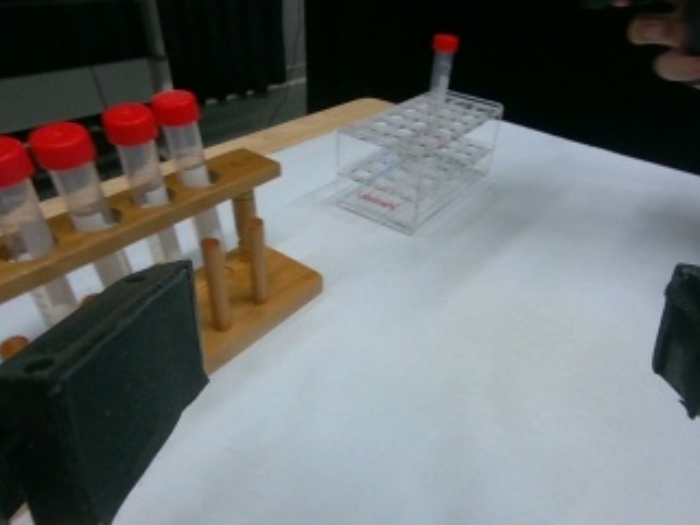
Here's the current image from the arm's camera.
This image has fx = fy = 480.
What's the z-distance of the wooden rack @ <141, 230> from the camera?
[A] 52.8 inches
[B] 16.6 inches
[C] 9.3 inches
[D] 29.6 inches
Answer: [C]
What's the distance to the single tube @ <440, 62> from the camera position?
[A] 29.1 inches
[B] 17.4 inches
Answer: [B]
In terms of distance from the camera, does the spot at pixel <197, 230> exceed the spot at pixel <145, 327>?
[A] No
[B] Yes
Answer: [B]
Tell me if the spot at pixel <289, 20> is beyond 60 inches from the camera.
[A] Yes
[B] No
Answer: [A]
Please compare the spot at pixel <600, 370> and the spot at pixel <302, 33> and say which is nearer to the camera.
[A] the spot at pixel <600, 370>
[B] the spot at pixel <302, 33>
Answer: [A]
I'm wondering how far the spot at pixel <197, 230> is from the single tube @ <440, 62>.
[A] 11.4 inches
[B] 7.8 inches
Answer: [A]
